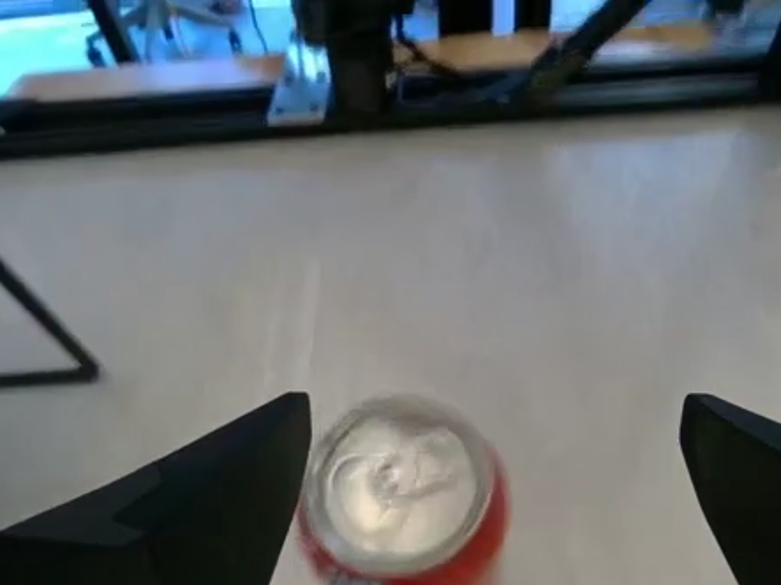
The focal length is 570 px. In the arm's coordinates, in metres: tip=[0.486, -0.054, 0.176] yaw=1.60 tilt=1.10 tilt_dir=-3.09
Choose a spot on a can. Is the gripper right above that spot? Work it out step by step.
Can: pixel (397, 503)
Spot straight below the gripper: (472, 542)
Error right in the image ≈ -0.021 m
Error up in the image ≈ 0.010 m
Image right, in the arm's axes = (cos(yaw), sin(yaw)) = (cos(1.60), sin(1.60)) = (-0.029, 1.000)
Image up, in the arm's axes = (-sin(yaw), cos(yaw)) = (-1.000, -0.029)
Move = error right × image right + error up × image up = -0.021 × (-0.029, 1.000) + 0.010 × (-1.000, -0.029) = (-0.009, -0.021) m
Goal = tip + move = (0.486, -0.054) + (-0.009, -0.021) = (0.477, -0.075) m
Distance to move = √((-0.009)² + (-0.021)²) = 0.023 m
Lined up (within 0.02 m)? 0.023 ≥ 0.02, so no
